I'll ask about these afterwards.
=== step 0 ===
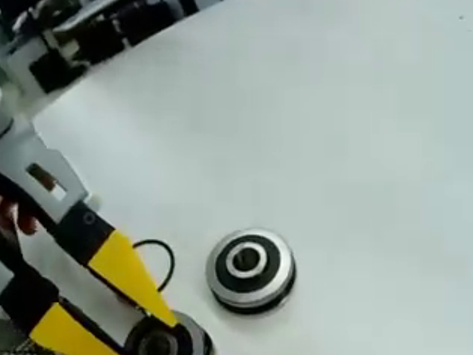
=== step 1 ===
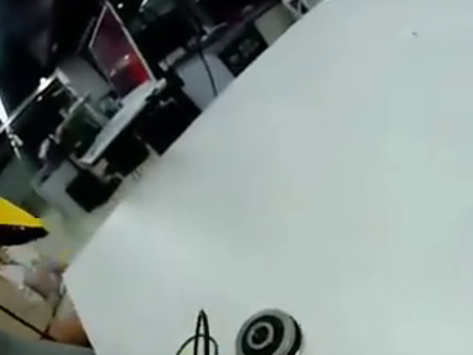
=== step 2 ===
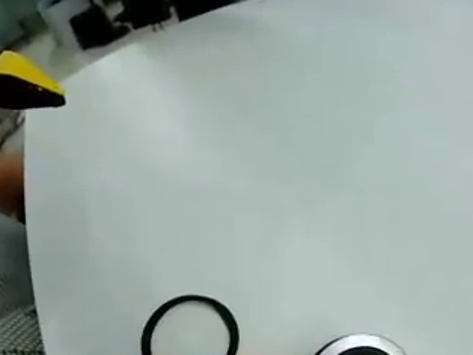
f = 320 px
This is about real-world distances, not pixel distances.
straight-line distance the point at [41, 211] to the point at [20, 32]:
174.1 inches.
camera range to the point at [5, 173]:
15.9 inches.
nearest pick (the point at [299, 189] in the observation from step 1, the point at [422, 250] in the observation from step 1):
The point at [422, 250] in the observation from step 1.
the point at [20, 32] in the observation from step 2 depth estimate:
124.2 inches.
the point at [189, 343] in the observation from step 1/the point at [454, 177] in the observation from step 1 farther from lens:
The point at [189, 343] in the observation from step 1.
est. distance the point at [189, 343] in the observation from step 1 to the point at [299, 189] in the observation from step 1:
6.8 inches.
